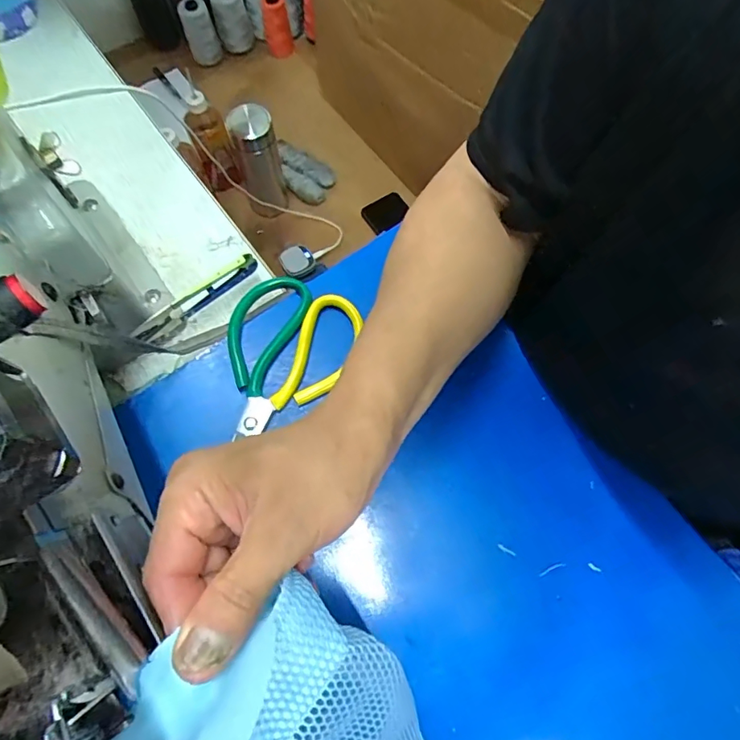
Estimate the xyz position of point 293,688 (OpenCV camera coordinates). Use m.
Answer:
(-0.028, 0.116, 0.176)

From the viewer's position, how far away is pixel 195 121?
2.678 ft

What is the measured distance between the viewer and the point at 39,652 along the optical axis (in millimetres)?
180

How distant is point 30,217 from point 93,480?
16.0cm

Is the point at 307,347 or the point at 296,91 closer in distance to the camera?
the point at 307,347

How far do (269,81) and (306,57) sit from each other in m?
0.10

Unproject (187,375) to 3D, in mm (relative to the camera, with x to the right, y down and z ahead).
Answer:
(-145, 4, 384)

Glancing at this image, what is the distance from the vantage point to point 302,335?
0.40 metres

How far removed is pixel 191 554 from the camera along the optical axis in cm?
20.1

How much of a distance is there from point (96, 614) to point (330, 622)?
0.09 m

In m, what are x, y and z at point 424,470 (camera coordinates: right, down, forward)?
(0.046, 0.085, 0.411)

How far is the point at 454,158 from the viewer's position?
340 millimetres

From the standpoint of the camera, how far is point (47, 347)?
9.83 inches

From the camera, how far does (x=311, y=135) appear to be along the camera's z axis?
4.268 feet

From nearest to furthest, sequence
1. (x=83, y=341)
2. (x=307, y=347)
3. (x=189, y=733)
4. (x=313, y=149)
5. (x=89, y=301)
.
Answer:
1. (x=189, y=733)
2. (x=83, y=341)
3. (x=89, y=301)
4. (x=307, y=347)
5. (x=313, y=149)

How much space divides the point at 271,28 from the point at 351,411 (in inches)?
40.47

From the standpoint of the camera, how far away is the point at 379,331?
272mm

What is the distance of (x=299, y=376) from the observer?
0.39 m

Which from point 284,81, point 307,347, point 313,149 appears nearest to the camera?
point 307,347

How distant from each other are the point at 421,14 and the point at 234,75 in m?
0.56

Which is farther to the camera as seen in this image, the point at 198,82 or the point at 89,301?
the point at 198,82

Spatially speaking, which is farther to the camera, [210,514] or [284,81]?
[284,81]
